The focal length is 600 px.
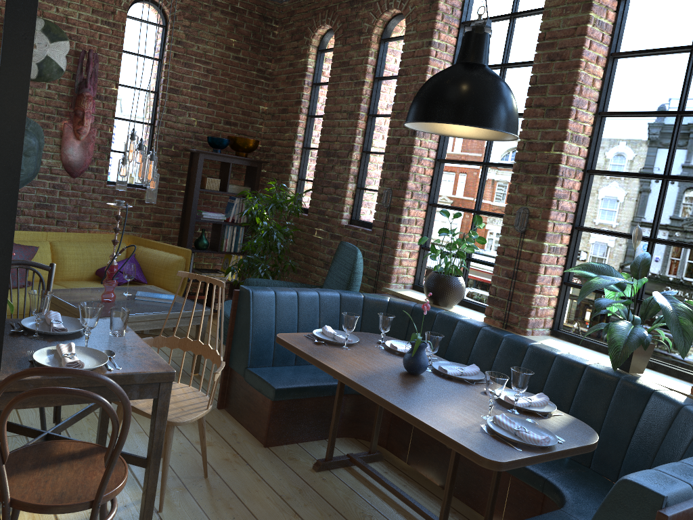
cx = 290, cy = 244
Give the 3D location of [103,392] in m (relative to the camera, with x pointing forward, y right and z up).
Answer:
(2.20, -0.68, -0.54)

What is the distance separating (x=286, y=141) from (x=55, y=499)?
4.53m

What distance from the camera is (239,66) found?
6108mm

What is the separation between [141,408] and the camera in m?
2.61

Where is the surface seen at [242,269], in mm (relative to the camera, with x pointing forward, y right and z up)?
(5513, -436, -233)

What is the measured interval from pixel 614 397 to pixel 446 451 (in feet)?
2.91

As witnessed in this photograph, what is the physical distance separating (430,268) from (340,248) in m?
0.73

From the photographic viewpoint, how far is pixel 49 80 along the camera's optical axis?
202 inches

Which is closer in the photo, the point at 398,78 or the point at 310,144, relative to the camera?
the point at 398,78

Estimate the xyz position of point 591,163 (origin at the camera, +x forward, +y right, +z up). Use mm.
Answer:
(3571, 1807, 485)

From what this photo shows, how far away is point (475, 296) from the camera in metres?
4.23

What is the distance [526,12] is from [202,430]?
3.35 meters

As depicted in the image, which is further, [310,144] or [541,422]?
[310,144]

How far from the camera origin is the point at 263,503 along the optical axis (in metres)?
2.82

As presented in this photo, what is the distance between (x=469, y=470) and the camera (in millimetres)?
3098

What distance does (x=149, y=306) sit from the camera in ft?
13.7

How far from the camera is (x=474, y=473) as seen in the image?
10.1ft

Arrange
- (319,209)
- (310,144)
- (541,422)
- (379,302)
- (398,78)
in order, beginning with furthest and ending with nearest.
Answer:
(310,144)
(319,209)
(398,78)
(379,302)
(541,422)

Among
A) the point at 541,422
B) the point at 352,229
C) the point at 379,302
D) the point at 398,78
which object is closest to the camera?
the point at 541,422

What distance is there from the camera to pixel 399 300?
4.07 meters

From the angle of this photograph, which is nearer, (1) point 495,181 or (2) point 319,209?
(1) point 495,181

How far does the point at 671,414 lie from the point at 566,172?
1.44 meters

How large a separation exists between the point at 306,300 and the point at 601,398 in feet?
5.74
